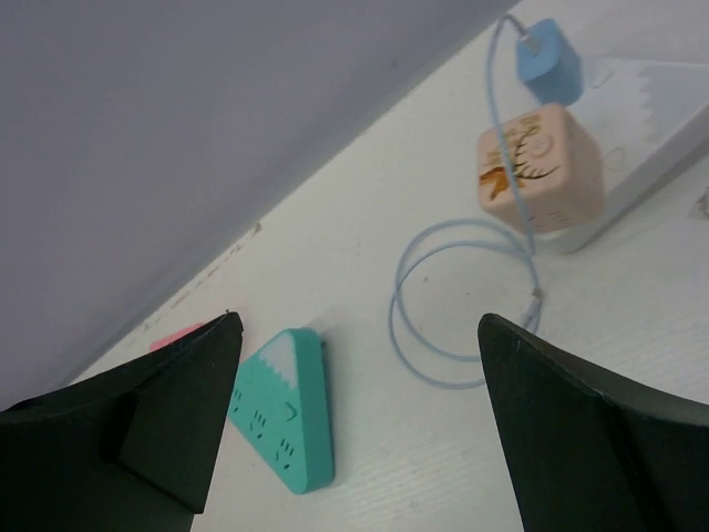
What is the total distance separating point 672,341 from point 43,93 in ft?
1.662

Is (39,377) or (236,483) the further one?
(39,377)

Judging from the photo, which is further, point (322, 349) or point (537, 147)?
point (322, 349)

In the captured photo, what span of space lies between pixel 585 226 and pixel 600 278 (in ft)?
0.124

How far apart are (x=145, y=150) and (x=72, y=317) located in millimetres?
324

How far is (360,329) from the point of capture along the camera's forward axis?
0.393 metres

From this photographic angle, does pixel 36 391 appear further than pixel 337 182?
Yes

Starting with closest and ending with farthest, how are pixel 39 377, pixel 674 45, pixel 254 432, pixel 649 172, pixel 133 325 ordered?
pixel 649 172, pixel 674 45, pixel 254 432, pixel 133 325, pixel 39 377

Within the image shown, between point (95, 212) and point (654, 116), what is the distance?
52.1 centimetres

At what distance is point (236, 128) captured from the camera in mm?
448

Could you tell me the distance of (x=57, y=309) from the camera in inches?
23.25

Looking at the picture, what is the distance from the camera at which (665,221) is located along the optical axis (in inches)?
11.01

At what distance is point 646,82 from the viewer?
266 millimetres

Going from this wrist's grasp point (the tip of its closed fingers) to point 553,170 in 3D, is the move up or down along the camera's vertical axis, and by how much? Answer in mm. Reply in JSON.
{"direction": "up", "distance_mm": 74}

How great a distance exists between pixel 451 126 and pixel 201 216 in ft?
1.039

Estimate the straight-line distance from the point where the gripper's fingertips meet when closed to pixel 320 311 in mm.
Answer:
280

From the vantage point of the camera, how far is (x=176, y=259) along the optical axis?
1.905 ft

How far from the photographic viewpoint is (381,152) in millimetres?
438

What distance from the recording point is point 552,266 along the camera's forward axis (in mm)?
312

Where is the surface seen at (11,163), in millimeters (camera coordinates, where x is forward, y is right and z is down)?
(404, -330, -103)

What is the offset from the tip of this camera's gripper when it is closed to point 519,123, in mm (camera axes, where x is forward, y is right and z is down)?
(107, 93, -106)

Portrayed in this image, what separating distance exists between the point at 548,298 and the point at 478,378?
77 mm

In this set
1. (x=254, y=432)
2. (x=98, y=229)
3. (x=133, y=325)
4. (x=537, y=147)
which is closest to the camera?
(x=537, y=147)

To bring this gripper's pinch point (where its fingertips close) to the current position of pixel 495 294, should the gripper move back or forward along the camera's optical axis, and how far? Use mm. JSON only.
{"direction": "forward", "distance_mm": 182}

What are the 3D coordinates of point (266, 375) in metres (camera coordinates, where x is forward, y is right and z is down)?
(0.385, -0.086, 0.090)

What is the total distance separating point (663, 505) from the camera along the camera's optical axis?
0.203ft

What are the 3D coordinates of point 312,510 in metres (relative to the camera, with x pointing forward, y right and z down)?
(0.369, -0.043, 0.202)
